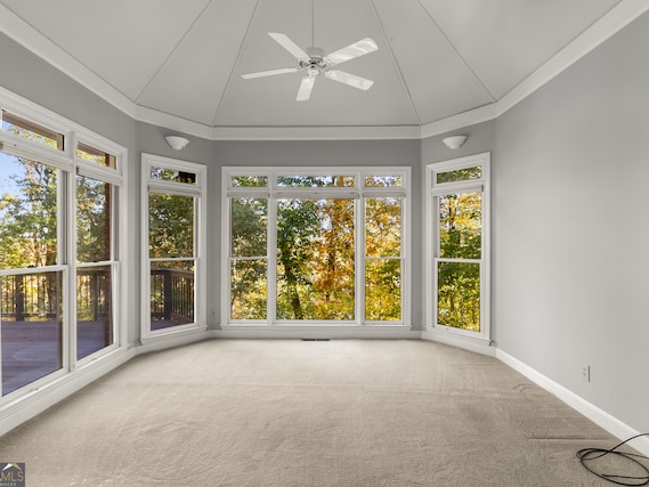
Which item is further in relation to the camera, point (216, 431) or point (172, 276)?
point (172, 276)

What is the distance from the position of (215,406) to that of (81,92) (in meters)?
2.94

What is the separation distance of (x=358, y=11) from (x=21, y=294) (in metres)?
3.76

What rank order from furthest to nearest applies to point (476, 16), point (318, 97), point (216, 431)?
1. point (318, 97)
2. point (476, 16)
3. point (216, 431)

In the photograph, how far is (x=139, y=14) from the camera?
3.55 meters

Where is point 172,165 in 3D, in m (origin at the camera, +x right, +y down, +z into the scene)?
(-1.83, -0.94, 5.12)

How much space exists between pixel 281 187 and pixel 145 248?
1863 mm

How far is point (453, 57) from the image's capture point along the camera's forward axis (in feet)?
14.4

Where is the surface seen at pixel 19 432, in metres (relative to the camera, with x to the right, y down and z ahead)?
(-2.05, 1.27, 2.84)

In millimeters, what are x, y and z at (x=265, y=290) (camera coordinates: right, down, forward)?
(-796, 627, 5702)

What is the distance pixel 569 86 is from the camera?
348cm

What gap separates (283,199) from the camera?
570 centimetres

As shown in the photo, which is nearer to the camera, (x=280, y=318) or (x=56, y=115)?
(x=56, y=115)

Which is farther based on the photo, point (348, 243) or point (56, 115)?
point (348, 243)

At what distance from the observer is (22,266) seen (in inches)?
122

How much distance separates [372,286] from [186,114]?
3212 mm

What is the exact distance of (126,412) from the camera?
3.19 metres

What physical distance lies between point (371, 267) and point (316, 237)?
2.73 feet

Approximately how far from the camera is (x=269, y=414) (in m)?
3.20

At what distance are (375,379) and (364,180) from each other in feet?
8.80

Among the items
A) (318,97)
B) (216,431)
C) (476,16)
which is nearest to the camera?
(216,431)

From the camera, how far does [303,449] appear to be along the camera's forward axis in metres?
2.66

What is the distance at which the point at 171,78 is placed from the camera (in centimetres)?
451
